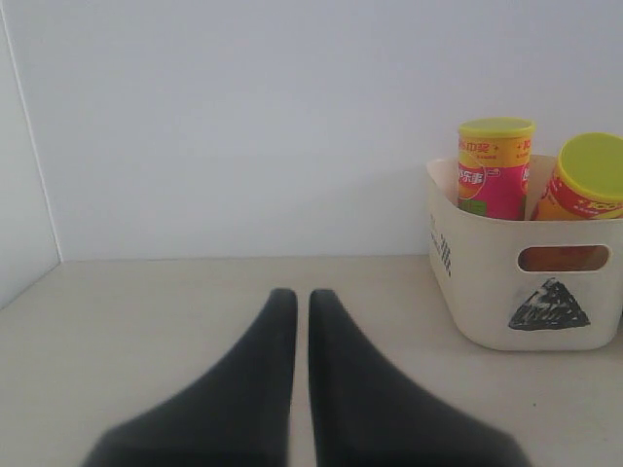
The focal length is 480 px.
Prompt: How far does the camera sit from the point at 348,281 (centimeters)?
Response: 60

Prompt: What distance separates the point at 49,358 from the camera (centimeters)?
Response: 48

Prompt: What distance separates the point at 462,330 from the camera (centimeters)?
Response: 46

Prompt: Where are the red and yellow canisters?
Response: They are in the cream-coloured bin.

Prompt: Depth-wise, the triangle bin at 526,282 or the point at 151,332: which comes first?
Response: triangle bin at 526,282

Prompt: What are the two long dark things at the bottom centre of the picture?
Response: Fingers of the robot's hand

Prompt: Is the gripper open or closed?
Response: Almost closed

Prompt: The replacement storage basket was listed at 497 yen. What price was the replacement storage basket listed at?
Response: 497 yen

